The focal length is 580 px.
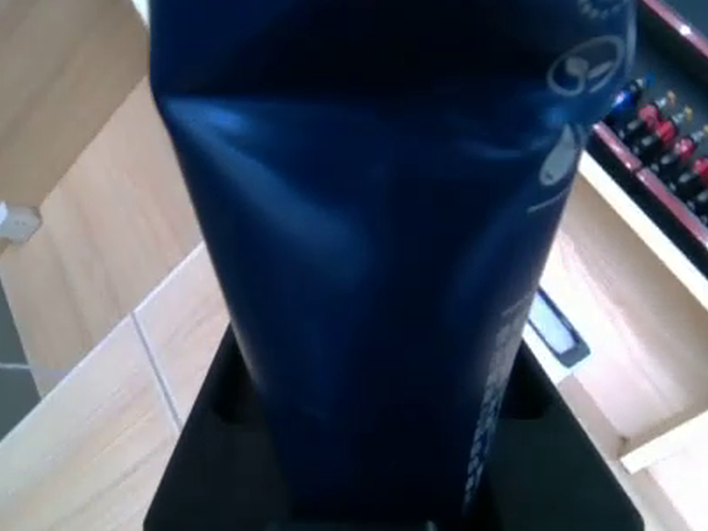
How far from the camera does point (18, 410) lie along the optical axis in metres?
1.108

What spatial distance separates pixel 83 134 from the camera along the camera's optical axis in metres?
1.152

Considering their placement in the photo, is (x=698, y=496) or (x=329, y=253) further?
(x=698, y=496)

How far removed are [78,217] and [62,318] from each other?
23.4cm

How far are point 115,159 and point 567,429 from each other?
131.1 centimetres

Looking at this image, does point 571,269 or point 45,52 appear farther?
point 45,52

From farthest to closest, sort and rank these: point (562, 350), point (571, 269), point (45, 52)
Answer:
point (45, 52) → point (571, 269) → point (562, 350)

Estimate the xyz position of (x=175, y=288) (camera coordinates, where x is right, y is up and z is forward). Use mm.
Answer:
(-128, -16, 403)

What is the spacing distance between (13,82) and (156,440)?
0.887 metres

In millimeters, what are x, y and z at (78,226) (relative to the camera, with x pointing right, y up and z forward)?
(-635, 90, 1282)

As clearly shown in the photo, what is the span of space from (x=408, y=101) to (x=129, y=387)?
0.421 meters

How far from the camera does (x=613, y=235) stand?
71.7 cm

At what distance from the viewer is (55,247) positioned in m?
1.319

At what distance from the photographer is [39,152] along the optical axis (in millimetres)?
1128

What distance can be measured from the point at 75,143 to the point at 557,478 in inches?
50.01

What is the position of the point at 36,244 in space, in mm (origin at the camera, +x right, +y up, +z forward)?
(-784, 53, 1365)

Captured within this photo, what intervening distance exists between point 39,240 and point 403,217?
1.523m

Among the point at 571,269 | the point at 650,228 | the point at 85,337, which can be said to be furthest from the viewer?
the point at 85,337

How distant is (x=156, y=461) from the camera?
39.6cm

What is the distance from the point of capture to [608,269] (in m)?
0.719

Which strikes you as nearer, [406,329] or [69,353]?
[406,329]

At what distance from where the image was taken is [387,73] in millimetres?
45

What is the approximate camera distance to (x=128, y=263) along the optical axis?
1.171 m
